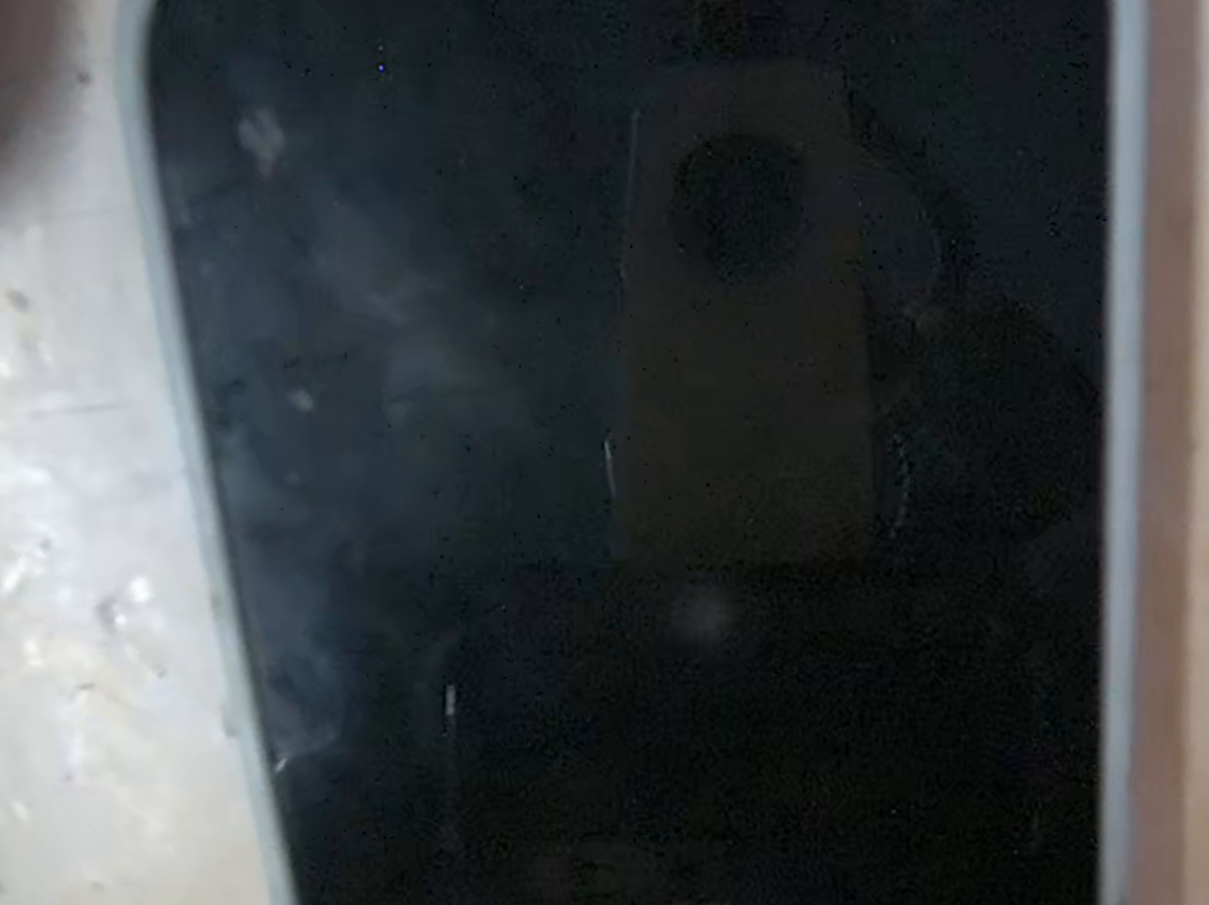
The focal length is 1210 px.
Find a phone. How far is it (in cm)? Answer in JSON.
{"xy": [644, 146], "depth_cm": 9.0}
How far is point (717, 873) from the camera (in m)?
0.11
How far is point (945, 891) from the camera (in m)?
0.11
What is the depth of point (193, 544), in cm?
10.7
